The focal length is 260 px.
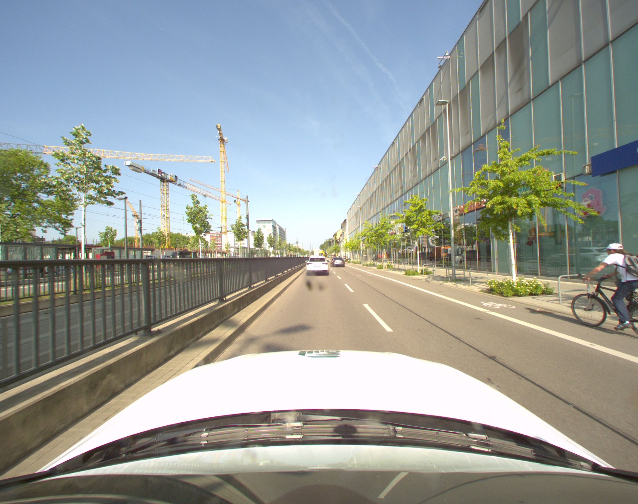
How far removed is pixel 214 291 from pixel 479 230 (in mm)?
11409

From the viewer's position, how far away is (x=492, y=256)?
16653mm

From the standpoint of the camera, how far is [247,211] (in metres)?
35.0

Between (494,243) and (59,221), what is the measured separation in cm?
5103

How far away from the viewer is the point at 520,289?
369 inches

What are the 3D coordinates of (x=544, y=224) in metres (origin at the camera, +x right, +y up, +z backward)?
(6.94, 0.82, -7.99)

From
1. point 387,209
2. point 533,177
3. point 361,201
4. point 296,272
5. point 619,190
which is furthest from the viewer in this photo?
point 361,201

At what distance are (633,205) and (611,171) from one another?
1.50 meters

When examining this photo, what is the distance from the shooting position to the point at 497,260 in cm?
1627

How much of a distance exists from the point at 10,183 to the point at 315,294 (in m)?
46.6

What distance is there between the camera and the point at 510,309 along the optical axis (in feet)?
24.0

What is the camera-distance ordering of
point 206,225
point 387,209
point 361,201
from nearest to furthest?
point 206,225
point 387,209
point 361,201

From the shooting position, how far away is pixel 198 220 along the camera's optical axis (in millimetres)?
19710

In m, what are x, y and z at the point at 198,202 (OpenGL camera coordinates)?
(-9.37, 3.79, -19.86)

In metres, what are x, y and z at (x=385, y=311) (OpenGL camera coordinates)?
(1.80, -1.62, -7.00)

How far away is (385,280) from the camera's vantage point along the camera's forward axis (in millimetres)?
15611

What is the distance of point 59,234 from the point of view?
3818 centimetres

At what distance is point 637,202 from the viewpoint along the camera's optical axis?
913 centimetres

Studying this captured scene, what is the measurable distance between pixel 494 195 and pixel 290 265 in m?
13.7

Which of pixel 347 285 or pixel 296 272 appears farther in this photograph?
pixel 296 272

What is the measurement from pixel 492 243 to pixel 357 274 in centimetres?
989

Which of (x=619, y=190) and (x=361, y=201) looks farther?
(x=361, y=201)

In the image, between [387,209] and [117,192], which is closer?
[117,192]
